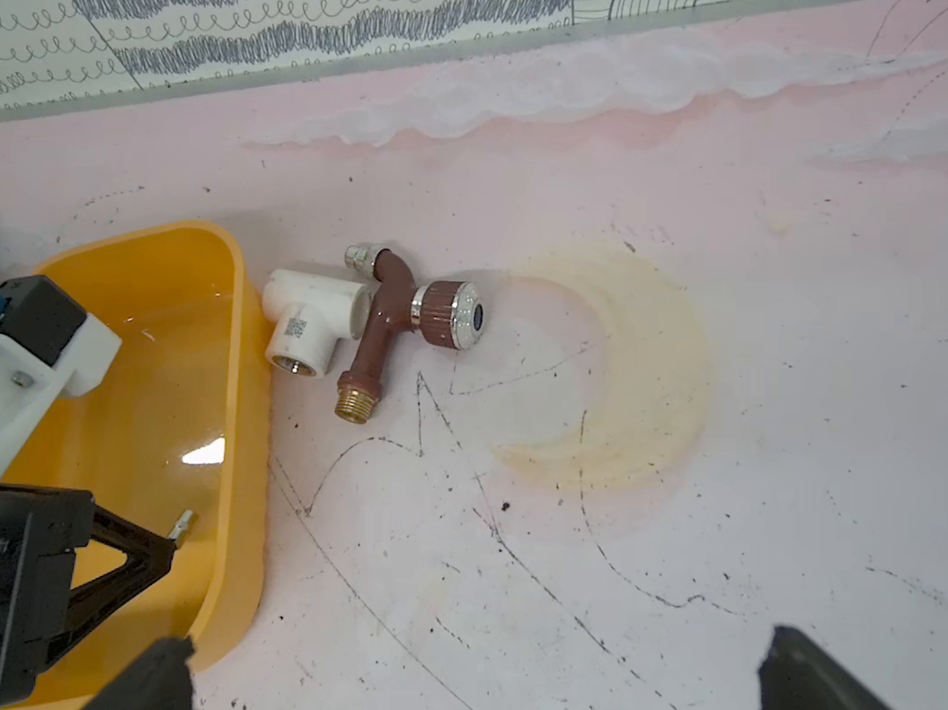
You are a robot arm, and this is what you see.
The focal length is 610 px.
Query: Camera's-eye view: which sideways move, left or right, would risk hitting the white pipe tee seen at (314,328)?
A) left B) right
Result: A
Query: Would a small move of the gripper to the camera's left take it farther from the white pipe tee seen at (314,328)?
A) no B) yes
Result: A
